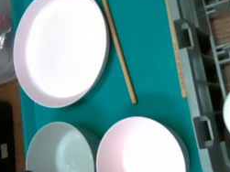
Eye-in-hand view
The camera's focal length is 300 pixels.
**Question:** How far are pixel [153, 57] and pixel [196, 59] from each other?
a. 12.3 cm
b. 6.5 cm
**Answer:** a.

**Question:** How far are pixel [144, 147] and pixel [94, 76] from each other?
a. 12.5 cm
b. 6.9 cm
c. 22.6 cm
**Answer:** a.

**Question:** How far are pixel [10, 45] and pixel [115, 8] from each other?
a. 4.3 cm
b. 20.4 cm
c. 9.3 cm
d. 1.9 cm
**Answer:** b.

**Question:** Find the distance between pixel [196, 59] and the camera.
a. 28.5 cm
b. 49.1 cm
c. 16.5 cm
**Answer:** a.

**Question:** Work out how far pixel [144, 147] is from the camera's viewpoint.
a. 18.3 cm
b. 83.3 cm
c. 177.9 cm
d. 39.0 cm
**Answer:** d.

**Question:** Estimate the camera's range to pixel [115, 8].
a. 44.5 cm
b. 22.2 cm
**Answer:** a.

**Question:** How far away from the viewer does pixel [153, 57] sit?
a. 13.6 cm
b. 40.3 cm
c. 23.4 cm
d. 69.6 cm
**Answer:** b.

